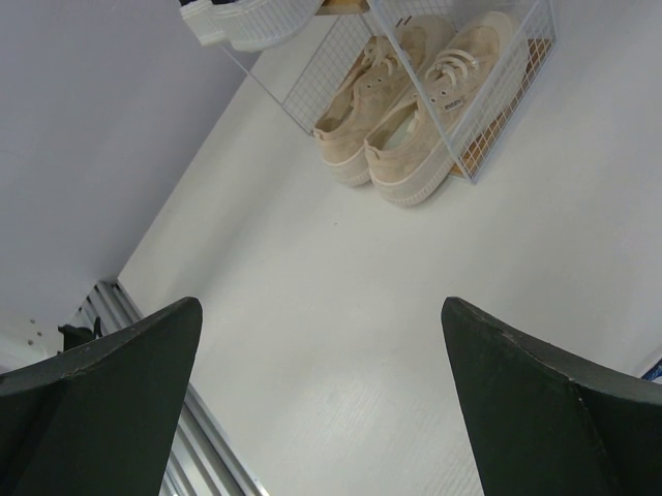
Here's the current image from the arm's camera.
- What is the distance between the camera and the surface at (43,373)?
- 78 millimeters
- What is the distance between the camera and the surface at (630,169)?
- 376 millimeters
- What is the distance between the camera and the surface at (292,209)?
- 622 millimeters
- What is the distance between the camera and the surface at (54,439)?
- 69 millimeters
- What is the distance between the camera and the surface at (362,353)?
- 459 millimeters
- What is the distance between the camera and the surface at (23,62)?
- 675 millimeters
